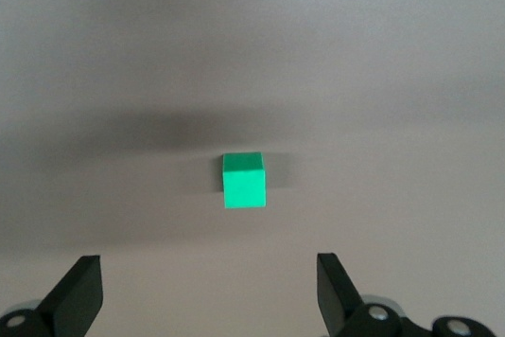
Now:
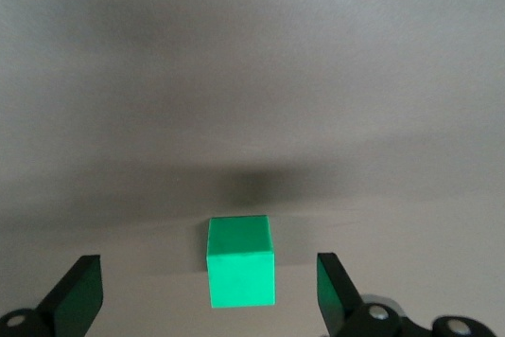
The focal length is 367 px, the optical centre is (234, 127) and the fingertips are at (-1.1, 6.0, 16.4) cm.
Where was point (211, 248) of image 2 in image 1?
[225, 169]
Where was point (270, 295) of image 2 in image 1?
[263, 200]
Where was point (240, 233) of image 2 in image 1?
[243, 161]
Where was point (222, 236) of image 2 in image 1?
[231, 161]
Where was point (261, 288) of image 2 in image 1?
[257, 195]
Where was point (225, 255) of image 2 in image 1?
[234, 172]
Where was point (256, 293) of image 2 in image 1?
[254, 199]
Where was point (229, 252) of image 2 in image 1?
[237, 170]
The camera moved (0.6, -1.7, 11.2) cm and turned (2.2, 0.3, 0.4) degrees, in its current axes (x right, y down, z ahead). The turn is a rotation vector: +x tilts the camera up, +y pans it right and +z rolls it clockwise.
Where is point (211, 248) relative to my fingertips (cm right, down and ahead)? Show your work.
Same point in image 1: (225, 169)
Lens distortion: small
With the camera's turn undone = (225, 169) rotated by (-2.2, -0.3, -0.4) degrees = (223, 183)
Shift in y = 183 − 248 = -65 px
Pixels from centre = 183 − 127 = 56 px
Depth = (focal length × move down − pixels from centre × move ahead) ÷ shift = (367 × (-1.7) − 56 × 11.2) ÷ (-65) = (-623.9 − 627.2) ÷ (-65) = -1251.1 ÷ (-65) = 19.2 cm
Right of the camera = (x − centre x) × depth ÷ focal length = (211 − 234) × 19.2 ÷ 367 = -1.2 cm
Down from the camera = (y − centre y) × depth ÷ focal length = (248 − 127) × 19.2 ÷ 367 = 6.3 cm
From the fingertips = (right, down, depth) − fingertips = (-1.2, 6.3, 19.2) − (-1.1, 6.0, 16.4) = (-0.1, 0.3, 2.8) cm
Is that point where the fingertips would close? no
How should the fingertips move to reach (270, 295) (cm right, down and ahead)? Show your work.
Same point in image 1: (263, 200)
Lens distortion: small
With the camera's turn undone = (263, 200) rotated by (-2.2, -0.3, -0.4) degrees = (262, 215)
Shift in y = 215 − 295 = -80 px
Pixels from centre = 215 − 127 = 88 px
Depth = (focal length × move down − pixels from centre × move ahead) ÷ shift = (367 × (-1.7) − 88 × 11.2) ÷ (-80) = (-623.9 − 985.6) ÷ (-80) = -1609.5 ÷ (-80) = 20.1 cm
Right of the camera = (x − centre x) × depth ÷ focal length = (270 − 234) × 20.1 ÷ 367 = 2.0 cm
Down from the camera = (y − centre y) × depth ÷ focal length = (295 − 127) × 20.1 ÷ 367 = 9.2 cm
From the fingertips = (right, down, depth) − fingertips = (2.0, 9.2, 20.1) − (-1.1, 6.0, 16.4) = (3.1, 3.2, 3.7) cm
Is that point where the fingertips would close? no
